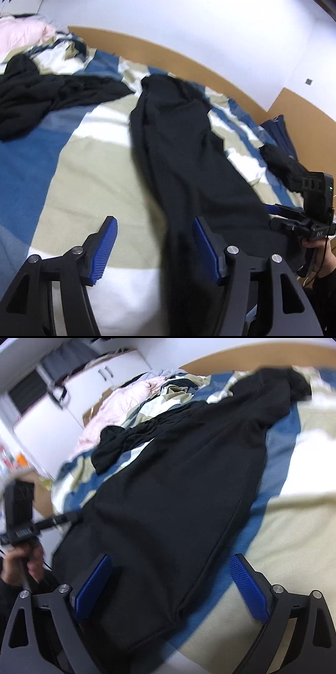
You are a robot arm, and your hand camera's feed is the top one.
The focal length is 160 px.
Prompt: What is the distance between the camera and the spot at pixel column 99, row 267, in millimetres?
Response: 66 millimetres.

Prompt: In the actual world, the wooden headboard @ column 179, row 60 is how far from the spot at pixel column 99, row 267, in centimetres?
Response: 120 centimetres.

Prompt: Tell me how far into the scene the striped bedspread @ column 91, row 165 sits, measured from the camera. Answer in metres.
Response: 0.17 metres.

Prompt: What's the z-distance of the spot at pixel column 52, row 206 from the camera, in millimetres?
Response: 108 millimetres.

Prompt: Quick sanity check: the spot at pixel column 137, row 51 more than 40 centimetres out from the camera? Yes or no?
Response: Yes.

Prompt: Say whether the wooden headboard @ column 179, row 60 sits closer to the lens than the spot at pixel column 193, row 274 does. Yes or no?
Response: No.

